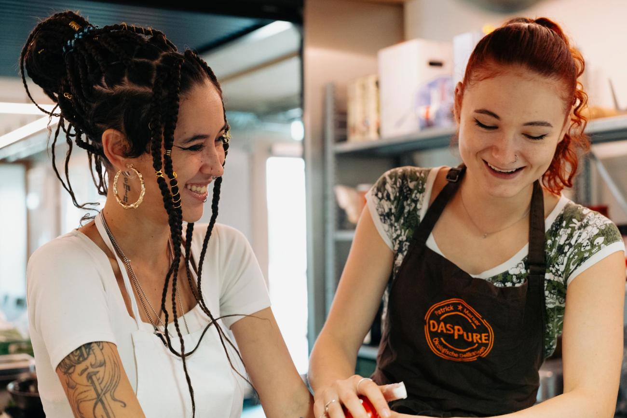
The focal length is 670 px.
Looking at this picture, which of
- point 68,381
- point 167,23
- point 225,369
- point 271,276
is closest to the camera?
point 68,381

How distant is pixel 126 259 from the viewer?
1.31m

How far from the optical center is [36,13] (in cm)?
279

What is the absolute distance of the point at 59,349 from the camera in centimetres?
112

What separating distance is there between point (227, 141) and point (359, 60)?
2018 mm

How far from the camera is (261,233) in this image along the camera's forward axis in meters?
4.37

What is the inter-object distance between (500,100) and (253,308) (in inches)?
26.5

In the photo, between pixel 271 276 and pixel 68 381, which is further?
pixel 271 276

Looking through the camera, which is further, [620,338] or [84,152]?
[84,152]

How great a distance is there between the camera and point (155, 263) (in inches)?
53.9

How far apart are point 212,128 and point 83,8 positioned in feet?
6.03

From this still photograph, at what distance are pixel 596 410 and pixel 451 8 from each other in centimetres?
222

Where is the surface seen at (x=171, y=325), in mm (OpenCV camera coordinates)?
(-278, 229, 1312)

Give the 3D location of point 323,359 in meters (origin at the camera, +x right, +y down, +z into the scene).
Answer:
(0.02, 0.32, 1.43)

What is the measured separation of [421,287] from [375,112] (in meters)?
1.51

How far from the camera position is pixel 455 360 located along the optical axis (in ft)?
4.63

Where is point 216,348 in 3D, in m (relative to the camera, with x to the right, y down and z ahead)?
(-0.19, 0.28, 1.34)

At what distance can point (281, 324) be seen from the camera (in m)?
4.78

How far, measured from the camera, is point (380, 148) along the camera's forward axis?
290cm

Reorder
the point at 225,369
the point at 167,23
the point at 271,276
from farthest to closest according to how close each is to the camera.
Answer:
the point at 271,276 → the point at 167,23 → the point at 225,369

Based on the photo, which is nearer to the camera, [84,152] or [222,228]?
[222,228]

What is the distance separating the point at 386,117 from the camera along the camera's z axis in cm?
278

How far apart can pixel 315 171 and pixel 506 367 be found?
1.83 metres
